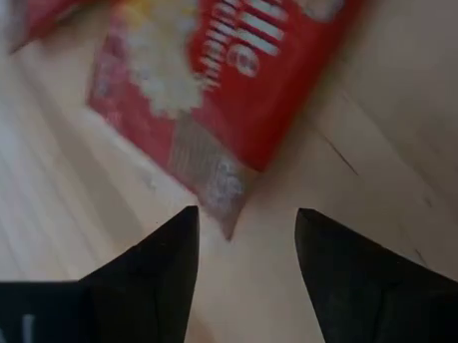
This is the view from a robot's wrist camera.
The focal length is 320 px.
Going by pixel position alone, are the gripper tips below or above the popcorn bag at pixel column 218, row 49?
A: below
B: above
A: below

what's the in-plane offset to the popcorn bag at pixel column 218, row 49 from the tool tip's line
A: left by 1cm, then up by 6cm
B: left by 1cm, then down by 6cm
A: left by 1cm, then up by 6cm

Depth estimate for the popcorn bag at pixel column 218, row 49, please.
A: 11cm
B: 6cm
A: 11cm

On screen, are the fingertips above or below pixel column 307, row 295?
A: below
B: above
B: above

